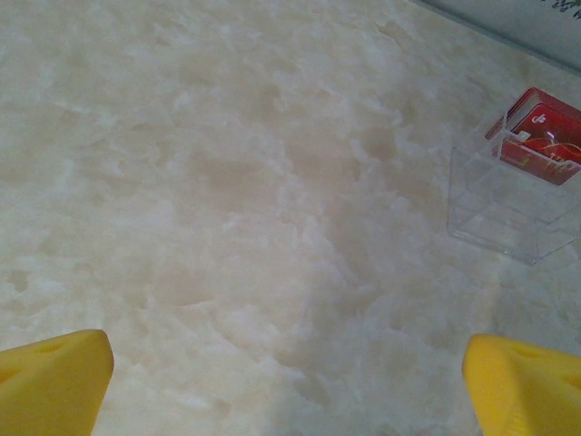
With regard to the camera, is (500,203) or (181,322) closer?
(181,322)

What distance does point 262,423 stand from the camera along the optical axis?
0.765 ft

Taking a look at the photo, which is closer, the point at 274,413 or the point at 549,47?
the point at 274,413

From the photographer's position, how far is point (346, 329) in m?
0.270

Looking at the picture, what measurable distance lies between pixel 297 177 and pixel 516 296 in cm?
23.6

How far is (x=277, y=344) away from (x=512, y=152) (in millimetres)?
270

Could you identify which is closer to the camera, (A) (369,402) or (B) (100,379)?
(B) (100,379)

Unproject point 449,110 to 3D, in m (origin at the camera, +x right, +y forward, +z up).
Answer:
(0.175, 0.376, 0.117)

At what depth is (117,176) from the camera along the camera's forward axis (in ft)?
0.815

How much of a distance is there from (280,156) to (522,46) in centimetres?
40.2

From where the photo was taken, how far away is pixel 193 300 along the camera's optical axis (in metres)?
0.241

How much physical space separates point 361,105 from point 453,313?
205mm

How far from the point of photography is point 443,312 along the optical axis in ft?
0.992

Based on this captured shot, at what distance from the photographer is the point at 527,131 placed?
1.010 ft

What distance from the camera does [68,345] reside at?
8.1cm

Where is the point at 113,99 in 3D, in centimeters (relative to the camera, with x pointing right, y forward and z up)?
(-12.7, 26.3, 9.0)

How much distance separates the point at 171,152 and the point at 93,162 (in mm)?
53

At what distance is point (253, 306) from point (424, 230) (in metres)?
0.170

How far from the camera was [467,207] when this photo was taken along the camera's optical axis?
0.344 m

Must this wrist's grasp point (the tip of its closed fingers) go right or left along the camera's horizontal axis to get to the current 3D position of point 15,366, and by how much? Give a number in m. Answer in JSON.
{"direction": "left", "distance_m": 0.056}

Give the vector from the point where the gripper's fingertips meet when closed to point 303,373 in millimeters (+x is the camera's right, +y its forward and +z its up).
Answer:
(13, 157, -73)

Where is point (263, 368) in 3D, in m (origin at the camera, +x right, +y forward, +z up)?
(-0.014, 0.243, -0.101)

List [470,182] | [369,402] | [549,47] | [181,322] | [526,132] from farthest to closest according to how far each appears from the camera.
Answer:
[549,47] > [470,182] > [526,132] > [369,402] > [181,322]

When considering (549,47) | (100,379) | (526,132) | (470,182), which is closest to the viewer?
(100,379)

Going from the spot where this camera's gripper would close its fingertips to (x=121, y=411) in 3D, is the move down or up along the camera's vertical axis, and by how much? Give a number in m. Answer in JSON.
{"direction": "down", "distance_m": 0.079}

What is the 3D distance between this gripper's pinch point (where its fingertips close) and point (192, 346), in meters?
0.160

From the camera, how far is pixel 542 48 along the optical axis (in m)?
0.484
